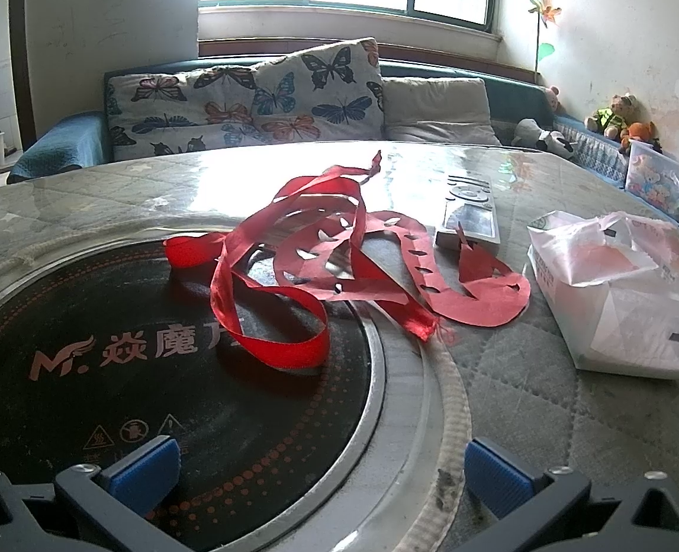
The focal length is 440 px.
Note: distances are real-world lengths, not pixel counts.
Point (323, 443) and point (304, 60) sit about 1776 mm from each other.
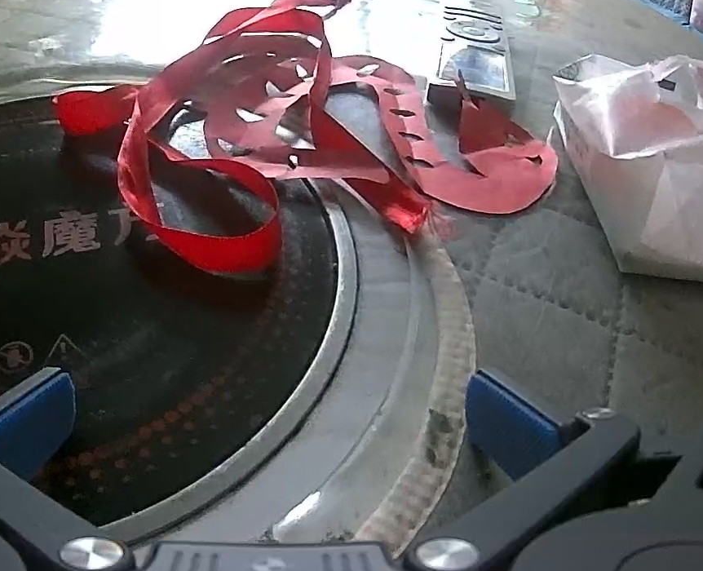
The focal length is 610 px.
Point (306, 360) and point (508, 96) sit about 177 mm from each other.
